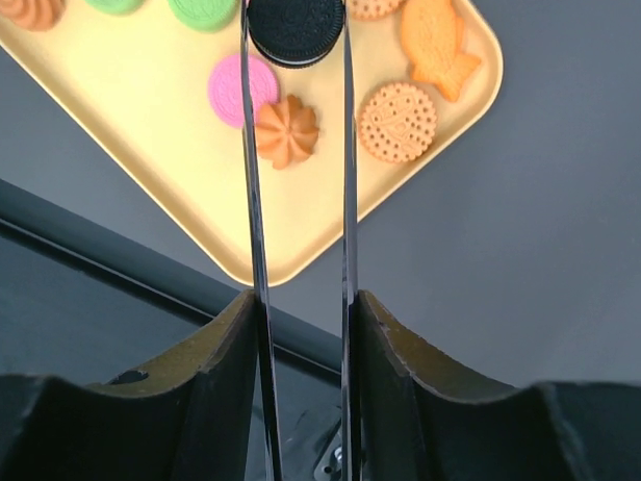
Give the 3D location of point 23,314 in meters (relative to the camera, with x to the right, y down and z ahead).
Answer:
(-0.226, 0.057, 0.306)

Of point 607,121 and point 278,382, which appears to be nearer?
point 607,121

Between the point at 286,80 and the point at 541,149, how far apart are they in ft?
0.55

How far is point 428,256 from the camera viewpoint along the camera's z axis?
0.932ft

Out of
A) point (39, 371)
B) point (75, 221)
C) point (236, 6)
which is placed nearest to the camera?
point (236, 6)

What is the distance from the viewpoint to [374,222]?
0.914 ft

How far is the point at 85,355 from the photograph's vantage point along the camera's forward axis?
1.026ft

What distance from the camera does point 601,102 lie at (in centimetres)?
25.2

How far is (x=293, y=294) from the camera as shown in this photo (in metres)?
0.30

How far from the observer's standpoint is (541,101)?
253 mm

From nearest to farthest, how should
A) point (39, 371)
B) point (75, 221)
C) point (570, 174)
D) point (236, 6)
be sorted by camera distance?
point (236, 6), point (570, 174), point (75, 221), point (39, 371)

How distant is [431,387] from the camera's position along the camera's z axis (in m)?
0.07

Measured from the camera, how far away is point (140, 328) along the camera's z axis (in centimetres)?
30.7

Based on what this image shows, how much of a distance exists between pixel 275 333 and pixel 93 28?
0.24m

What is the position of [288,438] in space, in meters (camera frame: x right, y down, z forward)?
(-0.025, 0.156, 0.319)

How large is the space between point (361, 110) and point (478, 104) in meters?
0.07

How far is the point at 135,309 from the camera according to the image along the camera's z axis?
0.30 metres

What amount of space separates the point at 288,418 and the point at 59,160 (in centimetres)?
25.1

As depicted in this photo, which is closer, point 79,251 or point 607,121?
point 607,121

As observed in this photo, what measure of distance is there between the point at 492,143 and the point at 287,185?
135 millimetres

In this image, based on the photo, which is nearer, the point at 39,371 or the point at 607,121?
the point at 607,121

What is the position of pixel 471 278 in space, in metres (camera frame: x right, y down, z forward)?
(0.107, 0.027, 0.287)

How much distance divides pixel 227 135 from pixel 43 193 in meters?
0.14
